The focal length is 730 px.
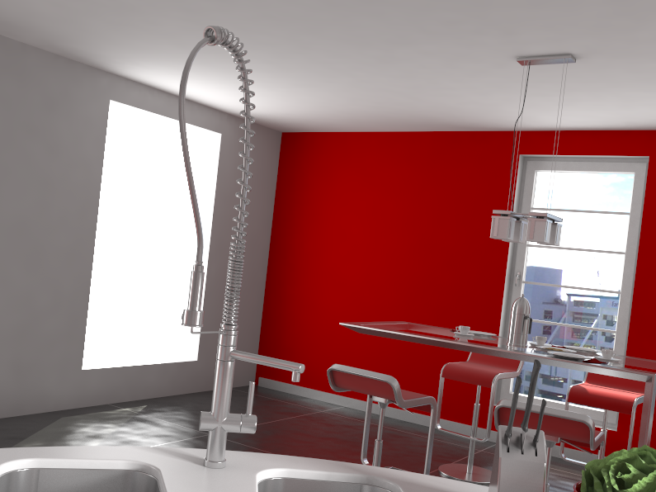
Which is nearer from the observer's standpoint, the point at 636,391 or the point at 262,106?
the point at 636,391

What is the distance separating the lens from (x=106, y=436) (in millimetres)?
4911

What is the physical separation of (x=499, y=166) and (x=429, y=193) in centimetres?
67

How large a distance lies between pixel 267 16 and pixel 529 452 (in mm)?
3047

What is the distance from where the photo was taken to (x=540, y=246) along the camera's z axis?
6.11m

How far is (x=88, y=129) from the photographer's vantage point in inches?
217

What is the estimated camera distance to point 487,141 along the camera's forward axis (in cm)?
631

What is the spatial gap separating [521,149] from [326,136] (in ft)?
6.45

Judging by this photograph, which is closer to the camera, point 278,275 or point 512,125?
point 512,125

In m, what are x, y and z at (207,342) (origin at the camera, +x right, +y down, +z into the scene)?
(-1.13, 0.90, 6.81)

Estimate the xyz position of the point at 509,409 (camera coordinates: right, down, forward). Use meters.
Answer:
(0.76, 0.68, 3.06)

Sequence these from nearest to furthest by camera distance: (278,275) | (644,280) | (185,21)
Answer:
(185,21)
(644,280)
(278,275)

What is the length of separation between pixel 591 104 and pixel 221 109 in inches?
126

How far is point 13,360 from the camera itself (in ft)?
16.8

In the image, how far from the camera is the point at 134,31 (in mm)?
4464

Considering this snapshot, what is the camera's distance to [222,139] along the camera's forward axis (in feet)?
22.2

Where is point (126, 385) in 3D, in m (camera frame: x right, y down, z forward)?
(-1.67, 1.15, 6.01)

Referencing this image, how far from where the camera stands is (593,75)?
14.3 ft

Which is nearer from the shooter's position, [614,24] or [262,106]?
[614,24]

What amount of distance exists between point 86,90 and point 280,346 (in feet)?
10.3

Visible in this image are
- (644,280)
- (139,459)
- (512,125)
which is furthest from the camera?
(512,125)

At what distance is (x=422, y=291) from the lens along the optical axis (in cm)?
652

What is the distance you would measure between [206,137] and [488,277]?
9.43 feet
